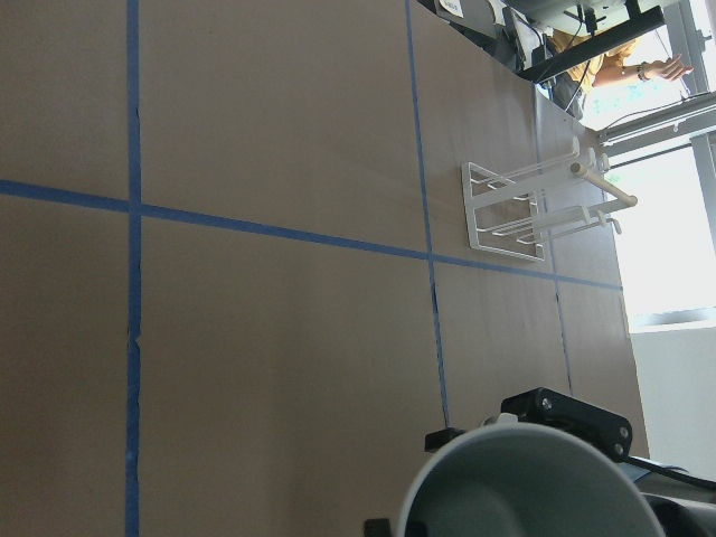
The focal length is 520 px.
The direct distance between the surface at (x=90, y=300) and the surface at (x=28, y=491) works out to 5 inches.
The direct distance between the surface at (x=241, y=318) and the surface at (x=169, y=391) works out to 3 inches.
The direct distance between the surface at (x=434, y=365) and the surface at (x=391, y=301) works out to 4 inches.
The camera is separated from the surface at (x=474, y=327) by 29 inches.
